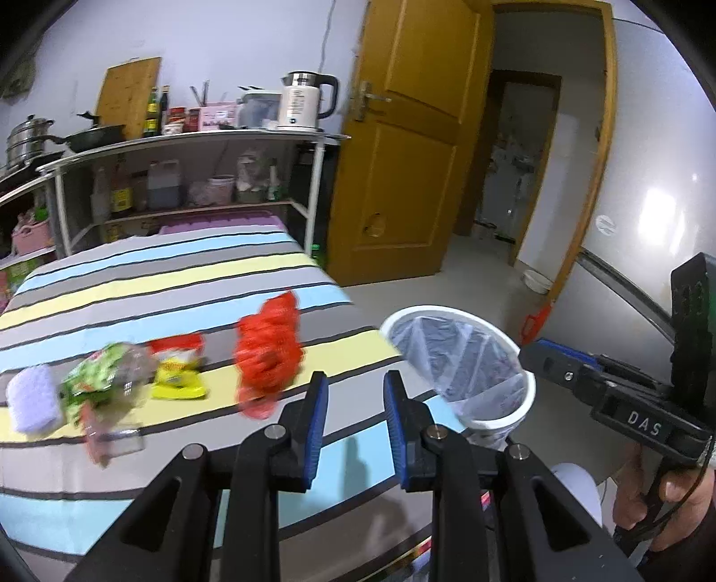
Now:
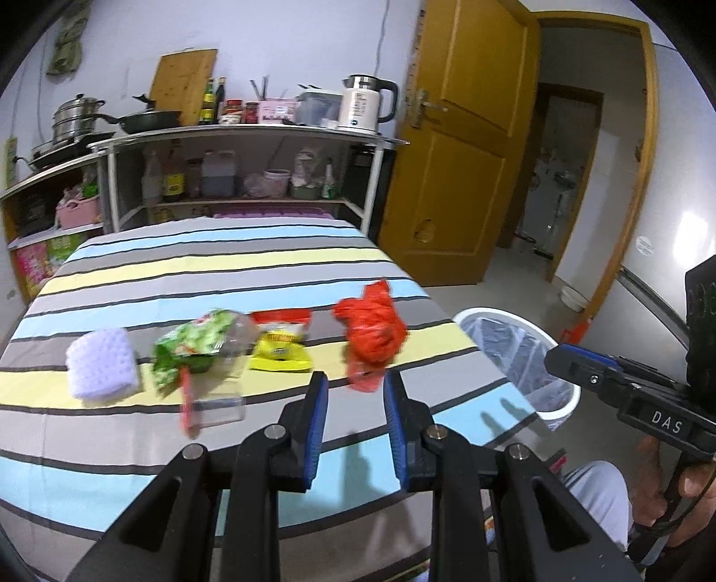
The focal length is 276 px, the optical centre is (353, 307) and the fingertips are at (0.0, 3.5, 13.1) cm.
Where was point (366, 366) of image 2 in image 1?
[257, 392]
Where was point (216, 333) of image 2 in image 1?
[108, 368]
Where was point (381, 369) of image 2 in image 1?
[276, 393]
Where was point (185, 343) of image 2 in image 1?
[84, 380]
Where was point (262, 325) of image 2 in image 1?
[157, 354]
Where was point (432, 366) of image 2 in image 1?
[339, 385]
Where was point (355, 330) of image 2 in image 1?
[238, 355]
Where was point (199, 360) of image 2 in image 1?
[95, 395]
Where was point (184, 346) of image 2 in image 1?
[81, 383]
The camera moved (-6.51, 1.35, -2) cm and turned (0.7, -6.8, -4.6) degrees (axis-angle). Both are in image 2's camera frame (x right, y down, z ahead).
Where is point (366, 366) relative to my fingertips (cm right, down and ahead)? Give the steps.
In image 1: (257, 392)
Lens distortion: too large to triangulate
Depth by eye ≈ 21.8 cm
Right of the camera = (x − centre x) × depth / focal length = (366 − 353) × 21.8 / 276 = 1.0 cm
Down from the camera = (y − centre y) × depth / focal length = (366 − 307) × 21.8 / 276 = 4.7 cm
Offset = (right, down, depth) − fingertips = (1.0, 4.7, 21.8) − (0.0, 3.5, 13.1) = (1.0, 1.2, 8.7) cm
Between the fingers? no
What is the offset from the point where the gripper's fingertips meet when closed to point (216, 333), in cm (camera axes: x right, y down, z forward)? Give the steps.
In image 1: (108, 368)
Lens distortion: too large to triangulate
Depth by eye ≈ 17.1 cm
Right of the camera ≈ -9.3 cm
Down from the camera ≈ 1.8 cm
Offset = (right, down, depth) − fingertips = (-9.3, 1.8, 17.1) − (0.0, 3.5, 13.1) = (-9.3, -1.7, 4.0) cm
Between the fingers? no
